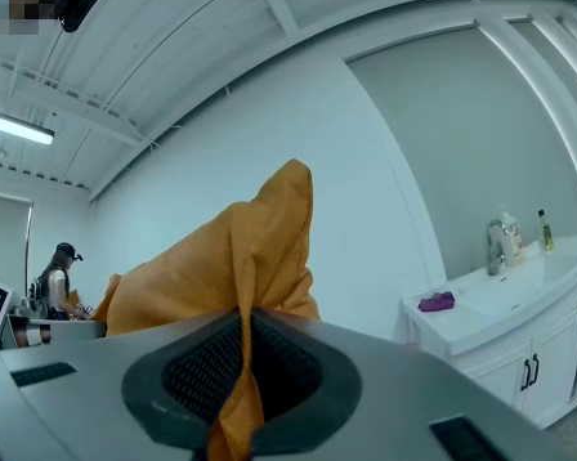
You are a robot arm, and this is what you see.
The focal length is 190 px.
Q: Which one's nearer, pixel column 341, row 184 or pixel column 253, row 76?
A: pixel column 341, row 184
Q: How far off is pixel column 273, row 267 from whoever took this picture? Give it in inches. Number only.
A: 5
Q: In the actual world, pixel column 387, row 240 is how far from pixel column 273, row 267? Give it in inches. Number only.
A: 41
Q: Guess how far pixel column 387, row 240 is from the lens. Give it in inches. Number only.
A: 40
Q: If I'm looking through this camera, how far away is pixel column 174, row 224? Give it in inches. Number only.
A: 62
Q: How far is pixel column 341, row 184 away from pixel column 381, row 92? Give it in inches. Number only.
A: 32
Q: Tell me the distance from the viewpoint to pixel column 381, row 92. Give it in inches. Number only.
A: 46
